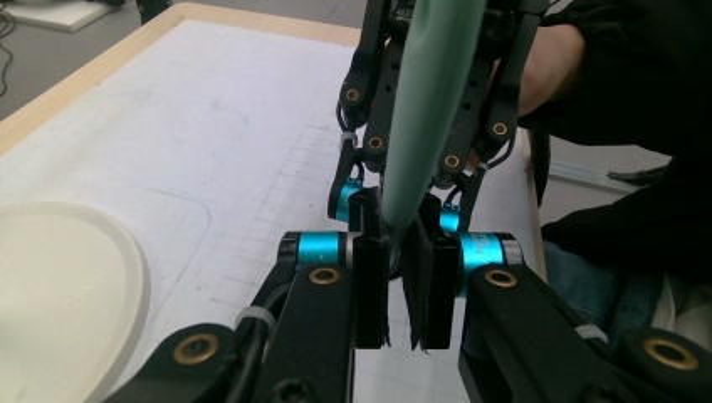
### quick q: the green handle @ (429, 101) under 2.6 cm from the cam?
No.

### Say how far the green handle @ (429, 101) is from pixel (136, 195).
33.5 cm.

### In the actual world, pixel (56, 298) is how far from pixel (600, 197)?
153.0 cm.

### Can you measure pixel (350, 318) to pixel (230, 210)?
28.3 cm.

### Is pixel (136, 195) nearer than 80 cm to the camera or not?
Yes.

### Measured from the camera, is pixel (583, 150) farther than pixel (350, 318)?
Yes.

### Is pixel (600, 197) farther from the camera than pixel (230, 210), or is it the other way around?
Pixel (600, 197).

